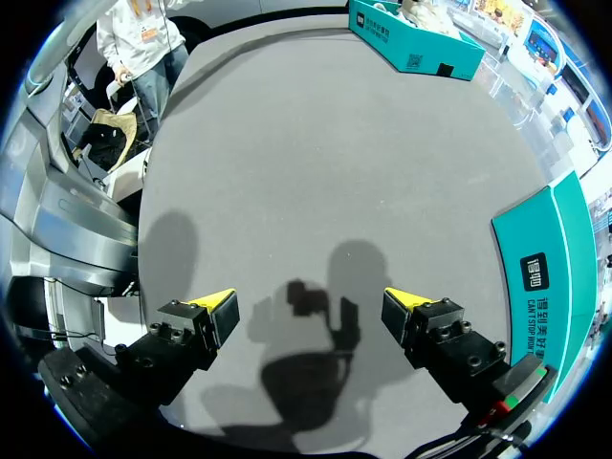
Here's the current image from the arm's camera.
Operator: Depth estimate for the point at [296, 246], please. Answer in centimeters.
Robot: 25.7 centimeters
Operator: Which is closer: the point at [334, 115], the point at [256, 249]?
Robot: the point at [256, 249]
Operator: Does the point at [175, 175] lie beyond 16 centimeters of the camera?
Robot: yep
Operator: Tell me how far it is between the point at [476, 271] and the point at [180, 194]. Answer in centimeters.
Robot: 49.5 centimeters
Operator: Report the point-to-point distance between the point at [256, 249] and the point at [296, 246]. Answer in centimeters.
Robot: 5.3 centimeters
